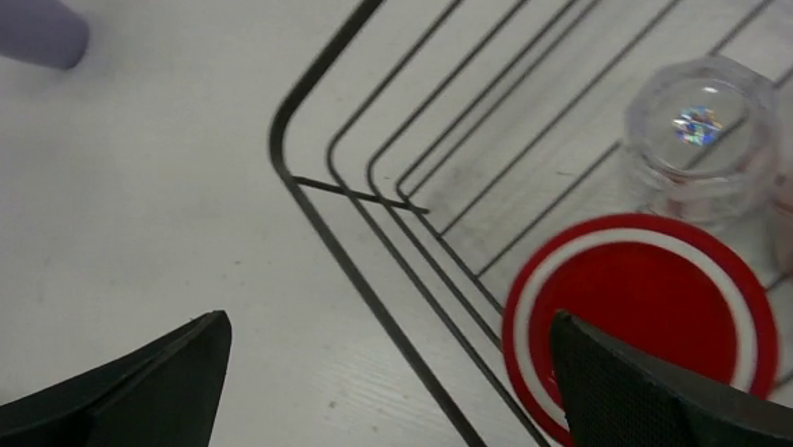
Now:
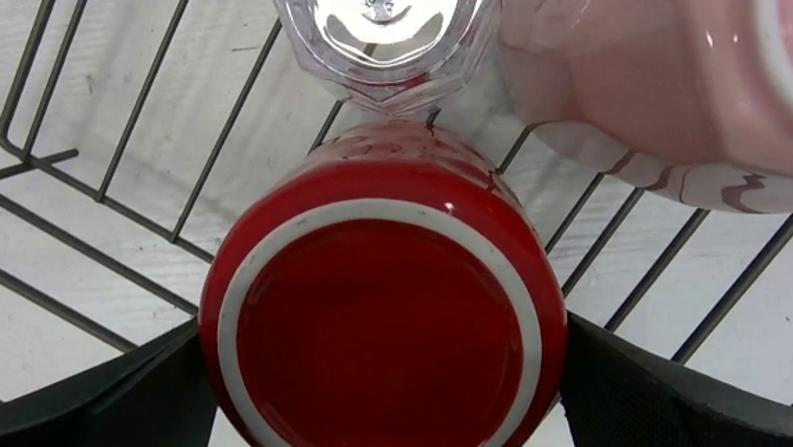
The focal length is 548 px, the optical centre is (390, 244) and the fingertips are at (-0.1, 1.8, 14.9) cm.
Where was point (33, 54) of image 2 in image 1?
[432, 148]
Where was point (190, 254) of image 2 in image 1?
[480, 293]
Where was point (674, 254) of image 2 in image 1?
out of view
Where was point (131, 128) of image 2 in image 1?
[471, 205]
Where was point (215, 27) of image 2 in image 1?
[552, 157]
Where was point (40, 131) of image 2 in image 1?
[418, 191]
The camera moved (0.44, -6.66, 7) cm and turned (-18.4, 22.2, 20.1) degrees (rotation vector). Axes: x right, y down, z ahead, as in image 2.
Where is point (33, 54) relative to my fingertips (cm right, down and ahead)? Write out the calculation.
In image 1: (432, 148)
Lens distortion: small
Without the rotation = (432, 148) rotated by (18.4, -22.2, -20.1) degrees = (129, -32)
Shift in x = 129 - 33 = 96 px
Pixels from centre = 129 - 390 = -261 px
Depth = (focal length × move right - pixels from centre × move ahead) / shift = (548 × 0.44 - (-261) × 7) / 96 = (241.12 - (-1827)) / 96 = 2068.12 / 96 = 21.5 cm
Right of the camera ≈ -14.2 cm
Down from the camera ≈ -7.6 cm
From the fingertips = (right, down, depth) - fingertips = (-14.2, -7.6, 21.5) - (-0.1, 1.8, 14.9) = (-14.1, -9.4, 6.6) cm
Between the fingers? no
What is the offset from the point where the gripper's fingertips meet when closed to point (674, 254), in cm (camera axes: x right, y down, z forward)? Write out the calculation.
In image 1: out of view, so can't triangulate
Depth by eye ≈ 21.7 cm
Right of the camera ≈ 11.4 cm
Down from the camera ≈ 0.4 cm
From the fingertips = (right, down, depth) - fingertips = (11.4, 0.4, 21.7) - (-0.1, 1.8, 14.9) = (11.5, -1.4, 6.8) cm
Between the fingers? no
